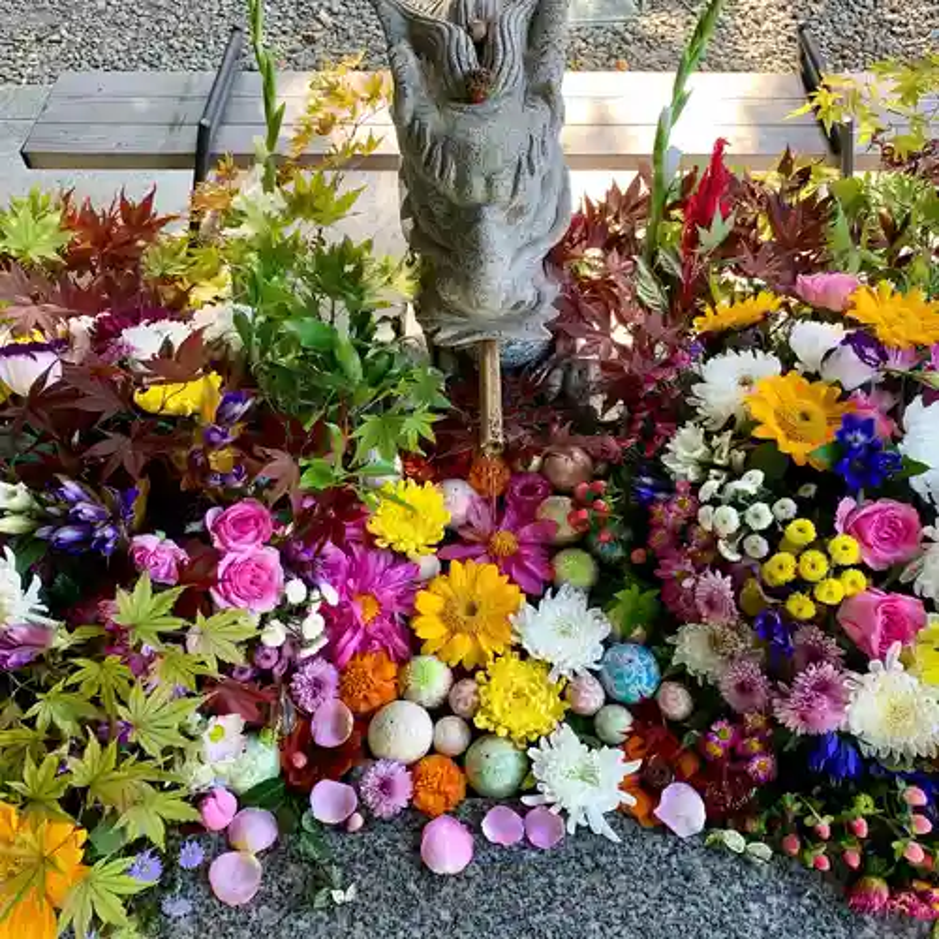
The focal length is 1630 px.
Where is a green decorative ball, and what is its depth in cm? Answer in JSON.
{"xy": [496, 767], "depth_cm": 132.0}
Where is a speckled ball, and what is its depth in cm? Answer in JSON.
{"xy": [630, 673], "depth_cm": 134.1}
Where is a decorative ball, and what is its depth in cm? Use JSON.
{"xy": [400, 733], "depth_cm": 133.2}
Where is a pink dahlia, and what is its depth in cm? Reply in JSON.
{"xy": [369, 601], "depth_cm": 135.6}
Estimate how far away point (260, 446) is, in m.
1.272
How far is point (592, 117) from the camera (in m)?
1.961
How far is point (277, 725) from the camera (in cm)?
131.7
